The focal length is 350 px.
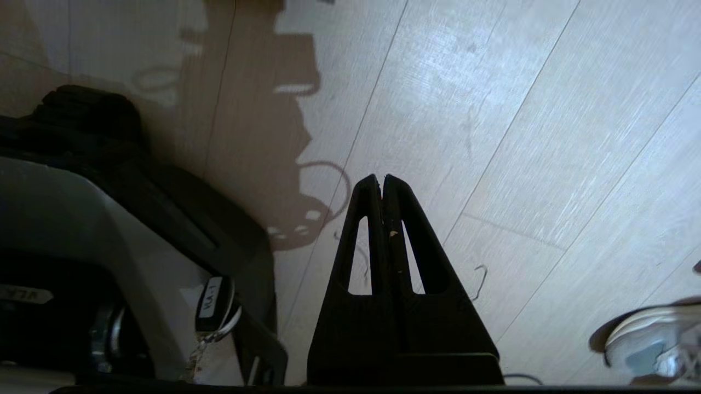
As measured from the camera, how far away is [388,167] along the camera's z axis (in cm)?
49.1

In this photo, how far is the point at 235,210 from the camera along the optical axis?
0.54m

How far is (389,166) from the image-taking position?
0.49 metres

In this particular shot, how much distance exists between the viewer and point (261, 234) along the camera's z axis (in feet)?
1.81

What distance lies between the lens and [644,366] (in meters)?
0.63

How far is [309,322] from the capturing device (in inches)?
27.56
